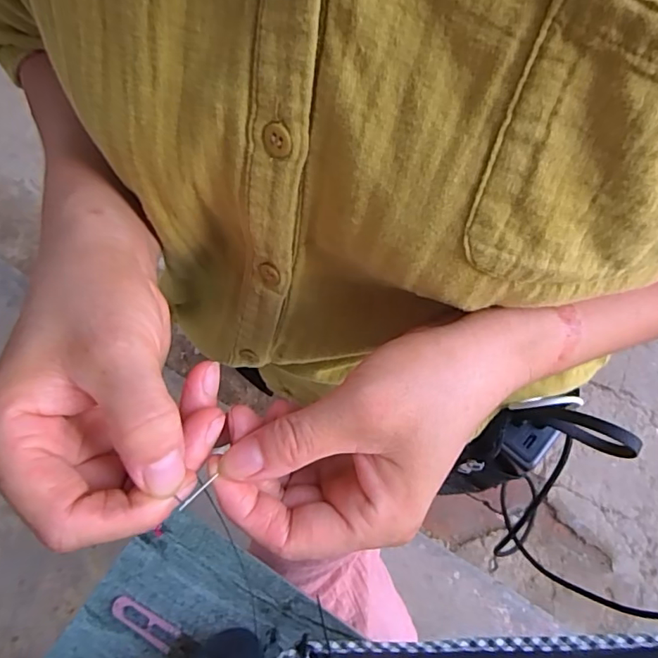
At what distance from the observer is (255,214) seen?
0.21 metres

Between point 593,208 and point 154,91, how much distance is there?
0.501 feet

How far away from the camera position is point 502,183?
0.16m

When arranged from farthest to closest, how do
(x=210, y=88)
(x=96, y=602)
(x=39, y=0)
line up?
1. (x=96, y=602)
2. (x=39, y=0)
3. (x=210, y=88)

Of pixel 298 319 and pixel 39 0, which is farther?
pixel 298 319

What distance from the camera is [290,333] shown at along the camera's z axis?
0.28 metres

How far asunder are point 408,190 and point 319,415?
3.22 inches

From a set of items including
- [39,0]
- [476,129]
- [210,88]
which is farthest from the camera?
[39,0]

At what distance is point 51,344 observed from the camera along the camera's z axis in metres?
0.17

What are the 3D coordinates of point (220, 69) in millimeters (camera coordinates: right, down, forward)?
(-35, -84, 175)

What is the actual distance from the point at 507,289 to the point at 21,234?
1.57 m

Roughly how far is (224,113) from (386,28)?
6.2 centimetres

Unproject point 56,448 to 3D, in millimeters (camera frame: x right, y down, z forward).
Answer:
(-88, 39, 171)

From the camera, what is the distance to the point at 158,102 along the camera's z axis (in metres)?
0.19

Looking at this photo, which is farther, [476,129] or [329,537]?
[329,537]

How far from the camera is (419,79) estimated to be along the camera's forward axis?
15.4 centimetres

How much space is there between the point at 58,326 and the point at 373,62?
0.423 ft

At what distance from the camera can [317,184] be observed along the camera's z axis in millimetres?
191

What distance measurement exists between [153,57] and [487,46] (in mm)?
109

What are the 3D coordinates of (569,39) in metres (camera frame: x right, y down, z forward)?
(0.061, -0.073, 0.134)

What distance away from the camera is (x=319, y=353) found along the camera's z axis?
0.931ft

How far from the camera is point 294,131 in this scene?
0.18 metres

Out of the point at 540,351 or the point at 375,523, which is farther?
the point at 540,351
